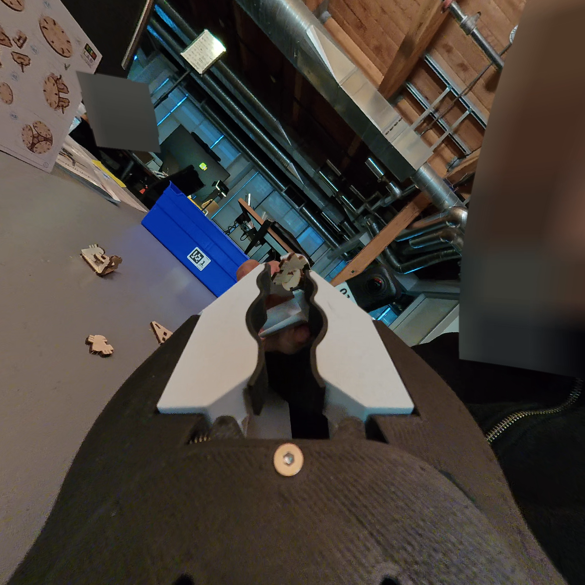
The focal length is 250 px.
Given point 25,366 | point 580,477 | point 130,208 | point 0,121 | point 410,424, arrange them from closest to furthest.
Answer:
1. point 410,424
2. point 25,366
3. point 580,477
4. point 0,121
5. point 130,208

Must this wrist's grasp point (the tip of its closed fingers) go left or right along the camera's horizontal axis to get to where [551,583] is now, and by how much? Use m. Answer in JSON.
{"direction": "right", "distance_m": 0.041}

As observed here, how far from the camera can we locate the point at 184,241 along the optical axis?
495 mm

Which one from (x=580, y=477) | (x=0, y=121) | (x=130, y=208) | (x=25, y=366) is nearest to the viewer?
(x=25, y=366)

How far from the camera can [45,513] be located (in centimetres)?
8.3

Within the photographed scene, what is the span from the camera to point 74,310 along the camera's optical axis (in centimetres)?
16.6

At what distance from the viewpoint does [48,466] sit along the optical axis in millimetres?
93

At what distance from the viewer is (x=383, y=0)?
7.758ft

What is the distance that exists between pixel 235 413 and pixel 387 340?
5.4 cm

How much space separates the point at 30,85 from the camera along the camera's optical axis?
264 millimetres

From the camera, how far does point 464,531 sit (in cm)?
4.1

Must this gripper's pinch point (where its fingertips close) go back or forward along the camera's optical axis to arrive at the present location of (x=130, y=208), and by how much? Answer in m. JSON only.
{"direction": "forward", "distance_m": 0.372}

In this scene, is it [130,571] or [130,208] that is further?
[130,208]

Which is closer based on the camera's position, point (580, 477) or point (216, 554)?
point (216, 554)

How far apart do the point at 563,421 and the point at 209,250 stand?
0.52 meters

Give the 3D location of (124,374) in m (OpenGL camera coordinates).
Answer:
(-0.107, -0.052, -0.157)

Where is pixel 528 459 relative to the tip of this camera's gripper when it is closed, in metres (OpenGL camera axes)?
(0.165, -0.131, -0.019)

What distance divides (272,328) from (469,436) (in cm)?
13.8

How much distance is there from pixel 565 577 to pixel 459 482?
165 mm

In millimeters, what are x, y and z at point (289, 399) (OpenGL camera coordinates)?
(-5, -152, -349)

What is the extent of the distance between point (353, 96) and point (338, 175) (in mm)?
2150

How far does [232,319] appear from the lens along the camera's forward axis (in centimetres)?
9.3

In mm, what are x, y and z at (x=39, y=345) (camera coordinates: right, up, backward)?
(-131, -28, -128)

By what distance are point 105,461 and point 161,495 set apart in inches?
0.73

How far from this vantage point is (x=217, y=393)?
0.07 metres

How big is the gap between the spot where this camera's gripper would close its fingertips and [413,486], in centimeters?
12.0

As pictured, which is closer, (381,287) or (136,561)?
(136,561)
